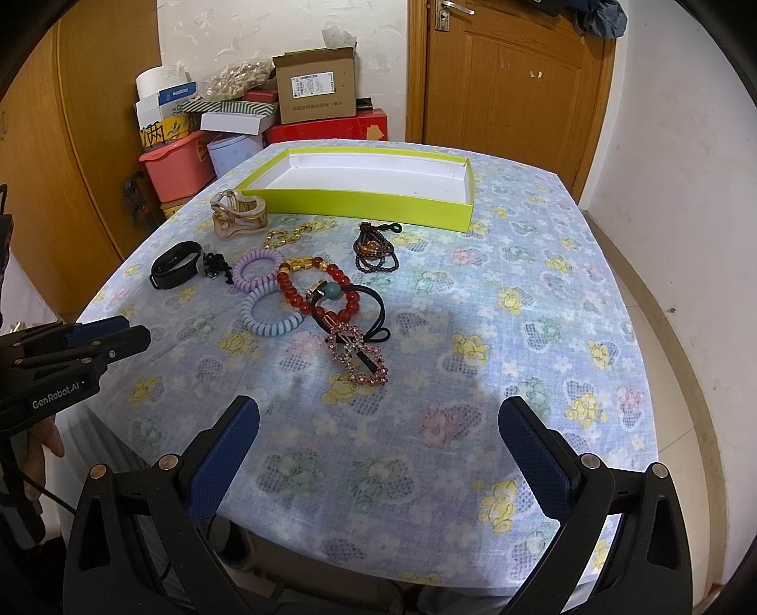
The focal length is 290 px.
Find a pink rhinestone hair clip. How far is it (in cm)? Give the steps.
Pixel: (348, 334)
Edges: (332, 325), (380, 385)
Size in pixels = √((380 - 332)² + (385 - 325)²) = 77 px
Real size ≈ 5.0 cm
Depth = focal length · real size / size in pixels = 290 · 5.0 / 77 = 18.8 cm
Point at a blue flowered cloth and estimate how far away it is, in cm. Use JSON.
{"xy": [400, 481], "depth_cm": 13.8}
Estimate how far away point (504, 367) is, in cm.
18.2
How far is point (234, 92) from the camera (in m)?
0.591
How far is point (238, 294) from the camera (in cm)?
23.0
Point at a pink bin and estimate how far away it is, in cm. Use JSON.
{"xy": [180, 169], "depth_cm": 69.2}
